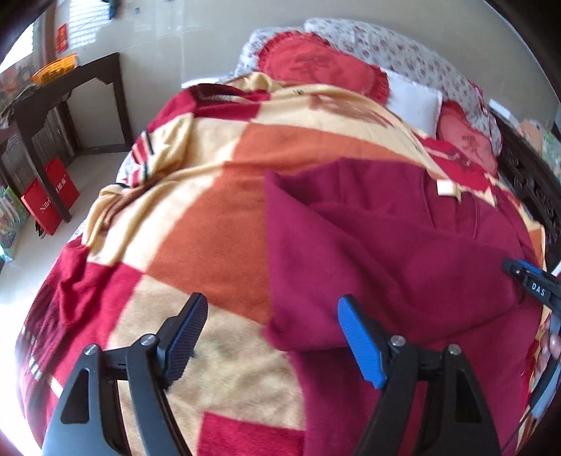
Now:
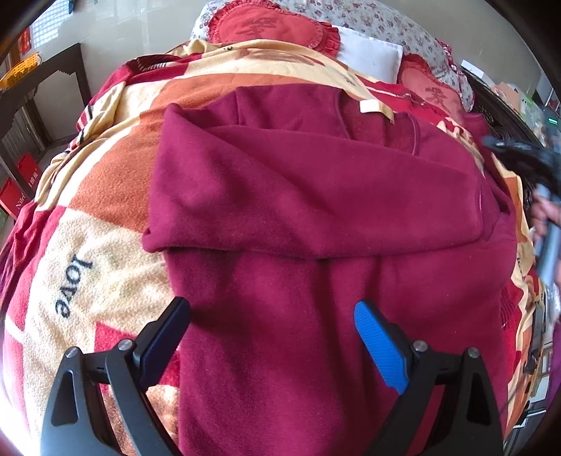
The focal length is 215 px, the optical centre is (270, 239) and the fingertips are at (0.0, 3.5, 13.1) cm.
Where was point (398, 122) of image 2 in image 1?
[463, 203]
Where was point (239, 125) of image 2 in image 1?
[342, 204]
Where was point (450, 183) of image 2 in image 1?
[496, 263]
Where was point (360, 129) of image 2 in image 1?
[438, 213]
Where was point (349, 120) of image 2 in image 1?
[430, 203]
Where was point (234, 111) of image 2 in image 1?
[336, 185]
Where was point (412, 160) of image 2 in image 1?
[474, 244]
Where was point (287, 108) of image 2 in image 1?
[384, 188]
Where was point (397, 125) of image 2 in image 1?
[462, 205]
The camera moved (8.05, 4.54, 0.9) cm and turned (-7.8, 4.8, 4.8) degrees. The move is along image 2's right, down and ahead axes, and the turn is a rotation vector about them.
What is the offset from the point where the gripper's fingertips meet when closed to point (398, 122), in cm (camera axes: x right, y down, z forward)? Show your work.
Match in image 1: (463, 203)
Lens distortion: too large to triangulate
Estimated depth ≈ 20.0 cm
Right of the camera ≈ 15.5 cm
Down from the camera ≈ -14.3 cm
Offset = (right, down, depth) - fingertips = (15.5, -14.3, 20.0) - (0.0, 3.5, 13.1) = (15.5, -17.8, 6.9) cm
Between the fingers? no
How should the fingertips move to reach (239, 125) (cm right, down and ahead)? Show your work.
Match in image 1: (342, 204)
Lens distortion: too large to triangulate
Estimated depth ≈ 18.5 cm
Right of the camera ≈ -3.1 cm
Down from the camera ≈ -11.0 cm
Offset = (right, down, depth) - fingertips = (-3.1, -11.0, 18.5) - (0.0, 3.5, 13.1) = (-3.1, -14.5, 5.4) cm
Between the fingers? no
